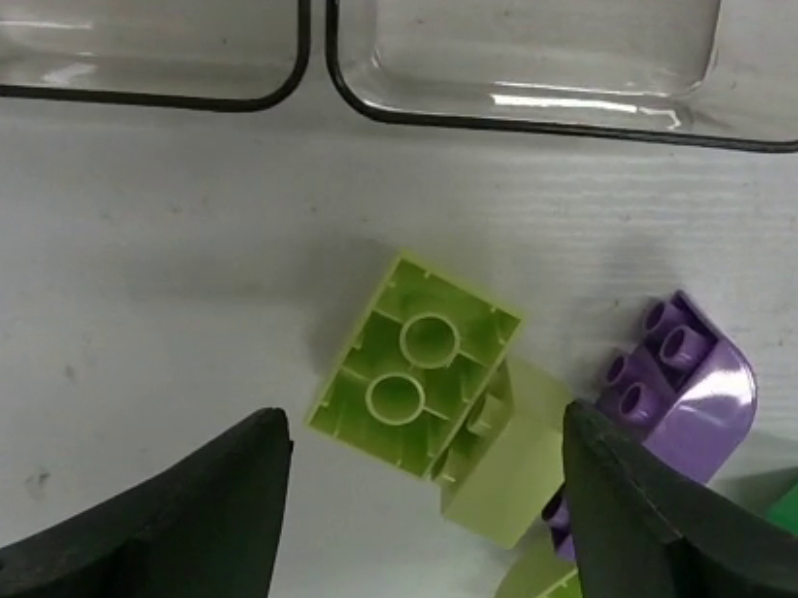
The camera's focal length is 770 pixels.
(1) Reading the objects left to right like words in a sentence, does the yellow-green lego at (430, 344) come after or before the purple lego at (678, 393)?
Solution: before
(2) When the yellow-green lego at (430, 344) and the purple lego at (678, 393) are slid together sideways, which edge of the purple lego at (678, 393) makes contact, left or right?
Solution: left
